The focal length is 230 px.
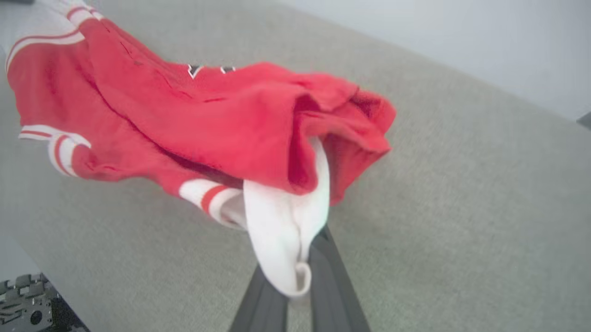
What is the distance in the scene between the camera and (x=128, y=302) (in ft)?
0.684

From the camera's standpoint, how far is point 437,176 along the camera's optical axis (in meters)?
0.228

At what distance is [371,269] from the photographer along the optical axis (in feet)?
0.646

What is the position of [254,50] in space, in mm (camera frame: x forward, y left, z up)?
(322, 56, 163)

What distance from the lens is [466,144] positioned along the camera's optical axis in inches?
9.64

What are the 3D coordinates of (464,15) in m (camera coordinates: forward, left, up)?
(0.374, -0.288, 0.255)

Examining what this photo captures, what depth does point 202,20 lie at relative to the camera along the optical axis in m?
0.366

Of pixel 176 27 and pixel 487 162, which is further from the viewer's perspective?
pixel 176 27

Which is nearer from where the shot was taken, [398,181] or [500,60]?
[398,181]

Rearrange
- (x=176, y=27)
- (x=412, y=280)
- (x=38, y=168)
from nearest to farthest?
(x=412, y=280), (x=38, y=168), (x=176, y=27)

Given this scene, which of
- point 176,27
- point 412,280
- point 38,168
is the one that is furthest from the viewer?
point 176,27

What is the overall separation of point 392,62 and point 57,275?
460 mm

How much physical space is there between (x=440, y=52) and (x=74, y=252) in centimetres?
63.8

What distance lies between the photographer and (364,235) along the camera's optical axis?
207mm

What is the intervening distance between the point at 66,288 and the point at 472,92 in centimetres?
50.3

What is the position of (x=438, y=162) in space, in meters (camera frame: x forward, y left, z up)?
(0.235, -0.149, 0.004)

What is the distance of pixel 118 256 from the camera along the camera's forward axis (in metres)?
0.224

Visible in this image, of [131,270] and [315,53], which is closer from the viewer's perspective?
[131,270]

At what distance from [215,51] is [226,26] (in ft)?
0.199

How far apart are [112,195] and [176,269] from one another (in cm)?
11.4

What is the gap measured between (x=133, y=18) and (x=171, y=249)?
1.326 feet

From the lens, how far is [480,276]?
0.190 m

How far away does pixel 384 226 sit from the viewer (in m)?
0.210
